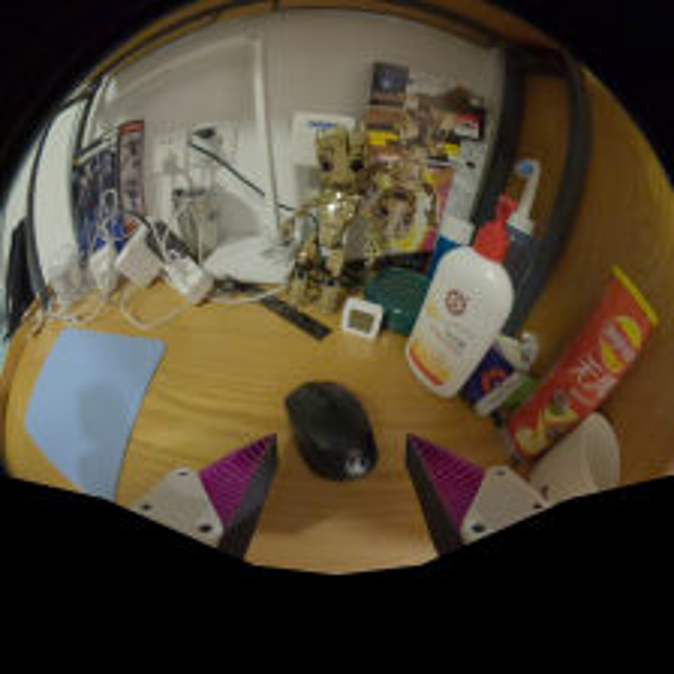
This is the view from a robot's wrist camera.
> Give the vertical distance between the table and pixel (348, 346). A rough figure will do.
0.00 m
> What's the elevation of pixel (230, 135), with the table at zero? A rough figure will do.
0.22 m
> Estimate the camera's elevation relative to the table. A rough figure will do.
0.22 m
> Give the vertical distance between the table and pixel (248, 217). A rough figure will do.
0.06 m
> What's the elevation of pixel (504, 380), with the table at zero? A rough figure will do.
0.03 m
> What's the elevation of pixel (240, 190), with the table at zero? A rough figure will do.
0.11 m
